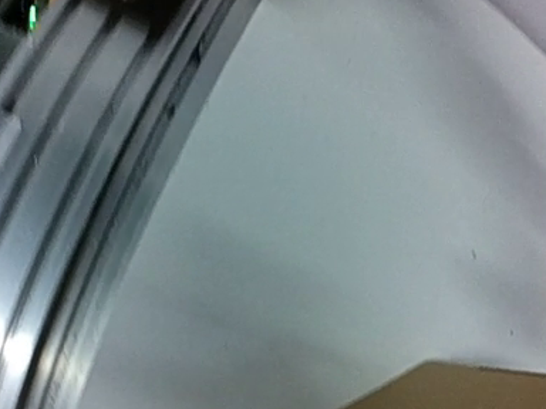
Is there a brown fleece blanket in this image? no
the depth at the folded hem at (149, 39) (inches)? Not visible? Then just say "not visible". not visible
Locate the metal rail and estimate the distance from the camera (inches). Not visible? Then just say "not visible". (73, 225), 10.6 inches
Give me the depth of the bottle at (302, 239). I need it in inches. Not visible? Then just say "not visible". not visible
